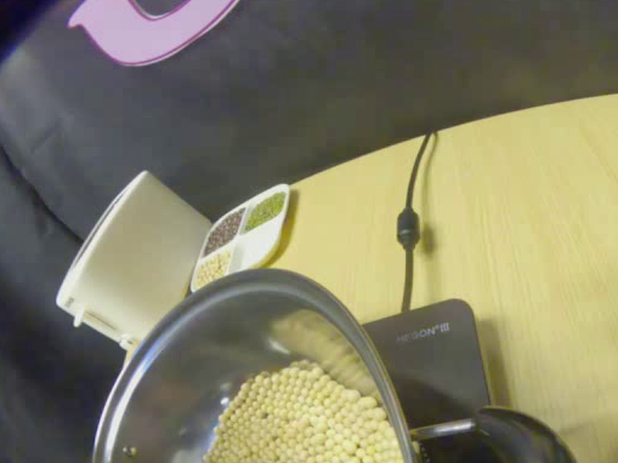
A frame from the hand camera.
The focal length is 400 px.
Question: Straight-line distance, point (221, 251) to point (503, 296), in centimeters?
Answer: 34 centimeters.

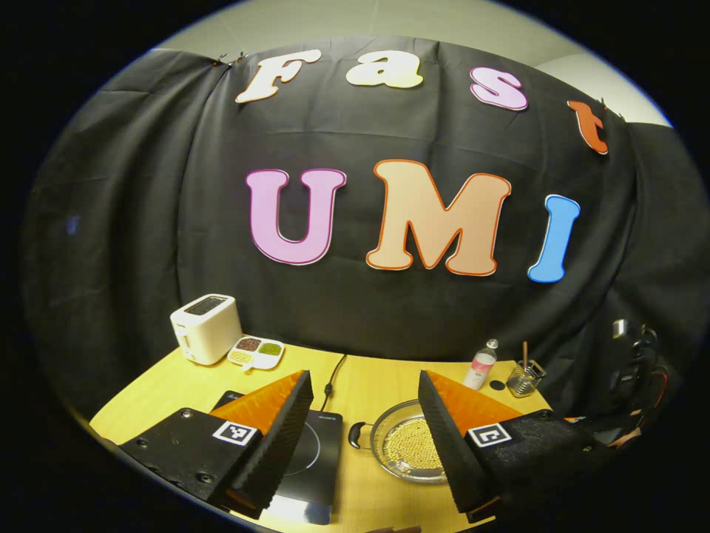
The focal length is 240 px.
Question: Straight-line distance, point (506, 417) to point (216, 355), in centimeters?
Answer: 70 centimeters.

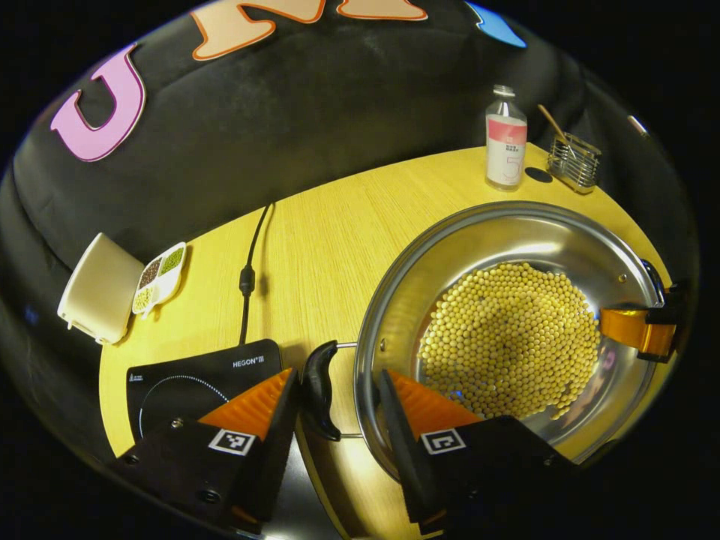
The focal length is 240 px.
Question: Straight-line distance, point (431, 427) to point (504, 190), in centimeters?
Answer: 37 centimeters.

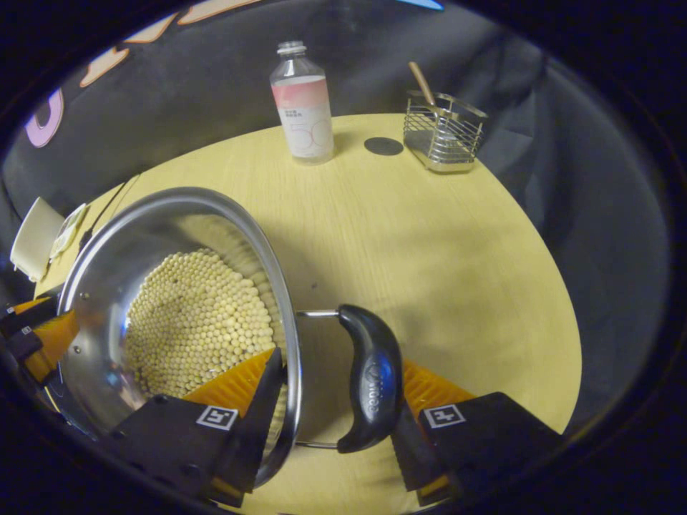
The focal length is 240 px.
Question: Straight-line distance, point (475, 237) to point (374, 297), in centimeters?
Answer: 14 centimeters.

